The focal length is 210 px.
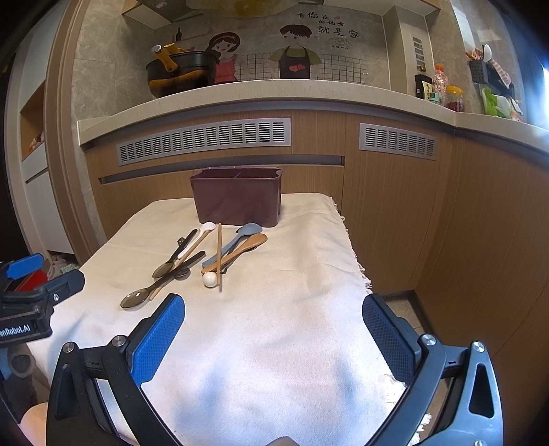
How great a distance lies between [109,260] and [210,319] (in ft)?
0.910

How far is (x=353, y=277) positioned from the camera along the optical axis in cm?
28.0

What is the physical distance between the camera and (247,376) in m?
0.163

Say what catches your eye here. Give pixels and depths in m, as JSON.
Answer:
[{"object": "chopstick", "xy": [219, 256], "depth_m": 0.326}, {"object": "maroon utensil holder", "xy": [237, 197], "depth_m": 0.404}, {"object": "white spoon", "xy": [196, 240], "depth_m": 0.384}, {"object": "blue-grey spoon", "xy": [248, 230], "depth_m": 0.390}, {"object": "smoky grey spoon", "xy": [144, 294], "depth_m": 0.249}]

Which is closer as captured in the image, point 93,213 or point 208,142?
point 208,142

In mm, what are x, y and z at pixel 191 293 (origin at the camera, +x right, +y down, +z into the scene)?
(-112, 83, 266)

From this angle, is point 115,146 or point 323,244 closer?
point 323,244

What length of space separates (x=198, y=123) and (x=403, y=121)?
59.3 centimetres

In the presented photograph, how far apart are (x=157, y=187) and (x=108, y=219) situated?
321mm

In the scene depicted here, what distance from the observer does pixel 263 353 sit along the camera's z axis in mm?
187

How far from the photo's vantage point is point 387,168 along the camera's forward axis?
541mm

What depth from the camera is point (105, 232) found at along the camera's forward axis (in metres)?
0.706

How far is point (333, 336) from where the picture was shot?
0.651 feet

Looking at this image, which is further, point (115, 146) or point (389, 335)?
point (115, 146)

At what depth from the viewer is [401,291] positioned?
824 millimetres

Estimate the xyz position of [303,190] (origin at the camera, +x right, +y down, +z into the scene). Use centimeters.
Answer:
(8.6, -12.1, 59.3)

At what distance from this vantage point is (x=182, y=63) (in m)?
0.534

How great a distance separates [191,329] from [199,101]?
1.758 feet
